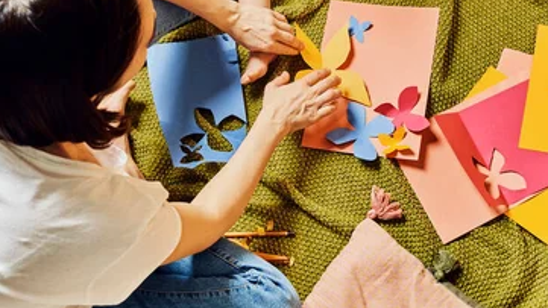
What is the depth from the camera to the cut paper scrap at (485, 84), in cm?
123.2
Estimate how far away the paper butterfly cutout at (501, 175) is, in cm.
116.1
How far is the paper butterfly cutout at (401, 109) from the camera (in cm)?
121.1
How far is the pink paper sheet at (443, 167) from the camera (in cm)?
116.7
